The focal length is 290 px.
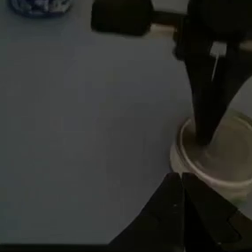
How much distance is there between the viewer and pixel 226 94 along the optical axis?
0.702ft

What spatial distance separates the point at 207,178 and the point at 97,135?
0.109 metres

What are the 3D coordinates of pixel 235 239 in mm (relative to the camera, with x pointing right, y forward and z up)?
(23, 57, -24)

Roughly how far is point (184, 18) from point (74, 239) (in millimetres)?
177

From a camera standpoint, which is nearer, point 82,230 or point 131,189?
point 82,230

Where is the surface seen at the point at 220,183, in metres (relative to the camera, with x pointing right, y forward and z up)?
(0.074, 0.218, -0.045)

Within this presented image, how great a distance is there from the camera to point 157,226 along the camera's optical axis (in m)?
0.065

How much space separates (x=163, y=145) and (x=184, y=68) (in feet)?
0.381

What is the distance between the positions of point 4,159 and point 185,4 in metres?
0.334

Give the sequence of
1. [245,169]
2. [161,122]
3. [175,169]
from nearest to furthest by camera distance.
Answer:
1. [245,169]
2. [175,169]
3. [161,122]

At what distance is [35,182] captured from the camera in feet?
0.786

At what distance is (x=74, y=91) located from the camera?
1.000ft

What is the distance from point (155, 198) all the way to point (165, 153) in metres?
0.187

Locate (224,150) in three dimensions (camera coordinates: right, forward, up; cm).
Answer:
(8.4, 23.8, -2.1)

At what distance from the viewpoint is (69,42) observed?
0.353 metres

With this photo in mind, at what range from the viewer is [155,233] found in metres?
0.061

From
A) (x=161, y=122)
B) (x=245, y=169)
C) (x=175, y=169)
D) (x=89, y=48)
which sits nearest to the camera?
(x=245, y=169)

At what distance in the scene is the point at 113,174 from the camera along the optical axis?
24.9 centimetres

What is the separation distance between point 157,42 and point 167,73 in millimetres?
57

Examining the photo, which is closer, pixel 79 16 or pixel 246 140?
pixel 246 140

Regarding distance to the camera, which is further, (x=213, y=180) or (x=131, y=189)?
(x=131, y=189)

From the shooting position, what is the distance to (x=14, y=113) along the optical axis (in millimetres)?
281

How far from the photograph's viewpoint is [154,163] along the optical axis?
25.8cm
